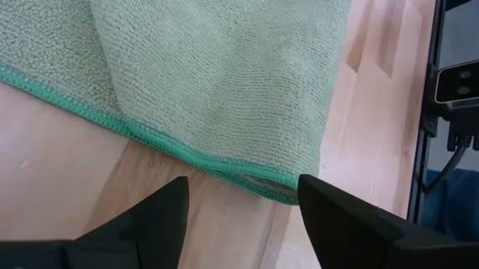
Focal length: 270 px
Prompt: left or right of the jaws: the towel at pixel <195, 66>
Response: Left.

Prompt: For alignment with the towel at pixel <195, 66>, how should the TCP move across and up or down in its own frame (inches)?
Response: Left 0.9in, then up 1.7in.

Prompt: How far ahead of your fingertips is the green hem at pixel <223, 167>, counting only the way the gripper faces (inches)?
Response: About 0.8in.

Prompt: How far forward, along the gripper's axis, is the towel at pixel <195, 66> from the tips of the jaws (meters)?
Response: About 0.046m.

